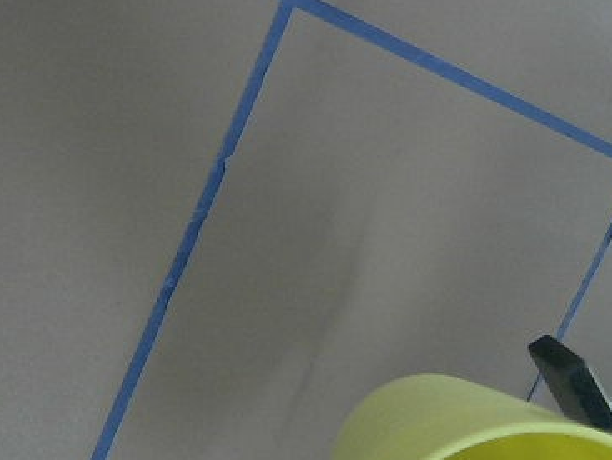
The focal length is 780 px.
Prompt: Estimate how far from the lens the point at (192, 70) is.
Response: 0.424 meters

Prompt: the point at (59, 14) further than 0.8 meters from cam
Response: no

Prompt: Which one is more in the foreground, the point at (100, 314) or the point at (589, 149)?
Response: the point at (100, 314)

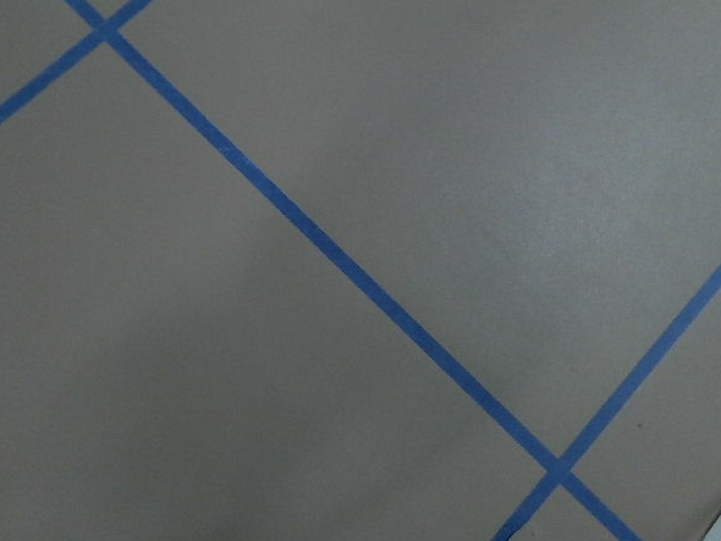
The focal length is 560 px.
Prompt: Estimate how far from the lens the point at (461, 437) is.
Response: 0.340 meters

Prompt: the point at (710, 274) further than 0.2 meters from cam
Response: yes

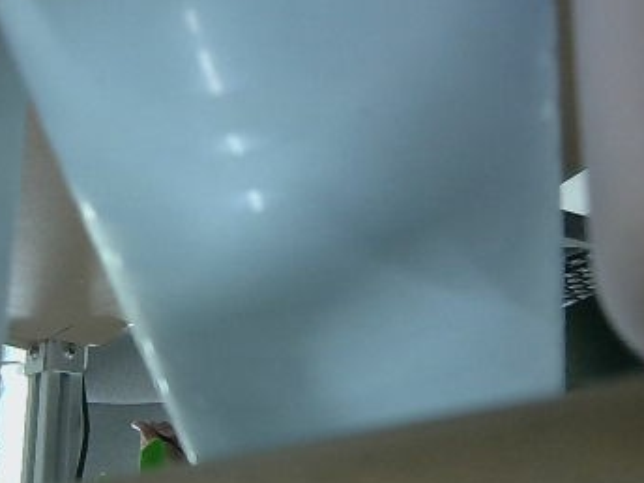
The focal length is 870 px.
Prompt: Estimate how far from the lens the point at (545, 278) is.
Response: 0.117 meters

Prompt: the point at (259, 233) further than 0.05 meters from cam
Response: yes

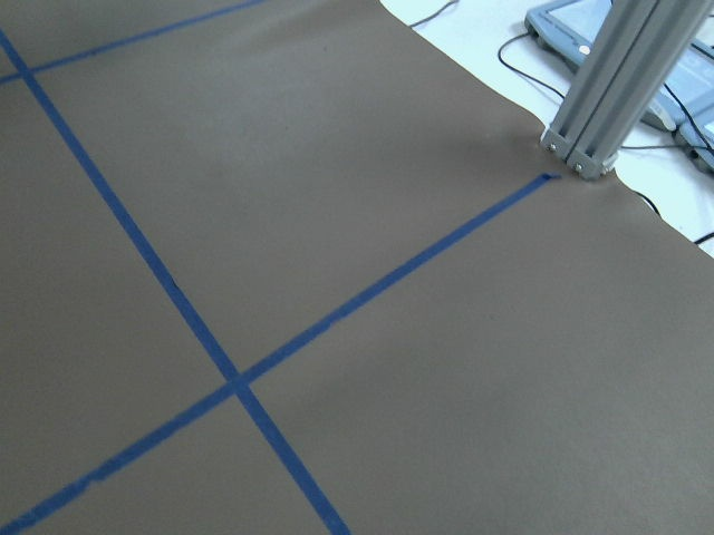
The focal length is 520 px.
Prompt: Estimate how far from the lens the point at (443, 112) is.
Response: 0.543 meters

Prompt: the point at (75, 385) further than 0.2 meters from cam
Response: yes

